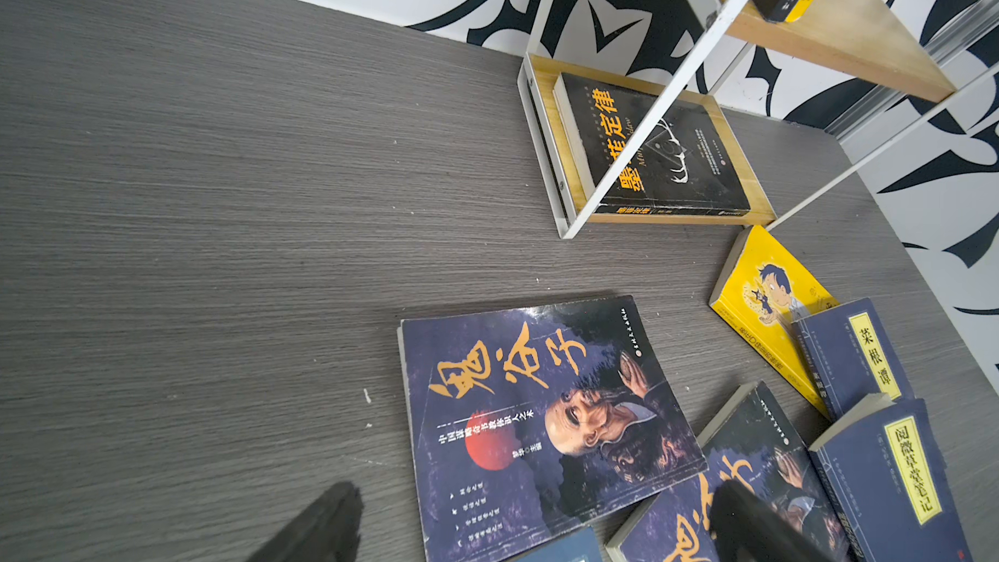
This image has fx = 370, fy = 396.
Input: To tow the navy portrait book located at x=876, y=453 closer to the centre of the photo, which side of it should the rope be tied to, right or left?
Output: left
Input: One statement says the navy portrait book located at x=876, y=453 is right of the image centre; another says it is left. Which should be accepted, the second or the first?
Output: the first
Input: Which word, left or right, makes 'the darker book located at x=660, y=549 is not to the ___ of the gripper' true from the camera's view?
Output: left
